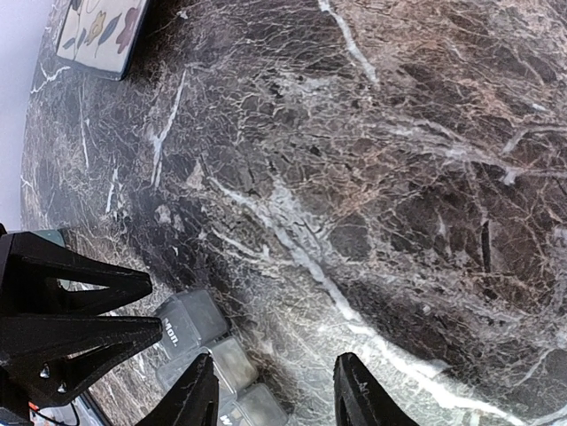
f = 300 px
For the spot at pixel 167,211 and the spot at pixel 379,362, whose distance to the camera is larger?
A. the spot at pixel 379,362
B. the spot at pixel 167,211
B. the spot at pixel 167,211

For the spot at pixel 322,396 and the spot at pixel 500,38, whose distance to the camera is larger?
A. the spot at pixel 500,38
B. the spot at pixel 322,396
B. the spot at pixel 322,396

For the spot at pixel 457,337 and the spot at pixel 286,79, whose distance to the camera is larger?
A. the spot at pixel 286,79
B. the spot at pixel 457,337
A. the spot at pixel 286,79

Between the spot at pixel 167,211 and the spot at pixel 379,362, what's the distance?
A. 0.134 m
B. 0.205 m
A. 0.134 m

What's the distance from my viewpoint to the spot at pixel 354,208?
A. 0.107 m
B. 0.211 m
A. 0.107 m

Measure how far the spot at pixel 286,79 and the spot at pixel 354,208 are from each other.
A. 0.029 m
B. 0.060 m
B. 0.060 m

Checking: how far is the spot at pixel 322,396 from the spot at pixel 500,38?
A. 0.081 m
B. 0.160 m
B. 0.160 m

